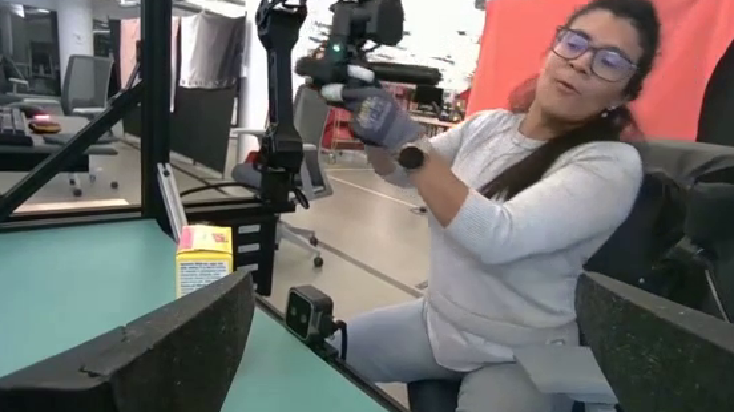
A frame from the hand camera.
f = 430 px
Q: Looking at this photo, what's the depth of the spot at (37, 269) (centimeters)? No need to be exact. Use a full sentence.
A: The depth of the spot at (37, 269) is 53 cm.
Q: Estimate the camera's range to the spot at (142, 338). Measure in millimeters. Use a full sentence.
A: The distance between the lens and the spot at (142, 338) is 71 mm.
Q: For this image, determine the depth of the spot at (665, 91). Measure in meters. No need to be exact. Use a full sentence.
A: The spot at (665, 91) is at a depth of 1.38 m.
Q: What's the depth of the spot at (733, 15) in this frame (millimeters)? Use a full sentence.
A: The depth of the spot at (733, 15) is 1269 mm.
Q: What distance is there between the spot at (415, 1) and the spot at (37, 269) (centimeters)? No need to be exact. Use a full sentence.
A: The spot at (415, 1) and the spot at (37, 269) are 346 cm apart.
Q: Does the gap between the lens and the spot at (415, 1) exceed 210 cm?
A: yes
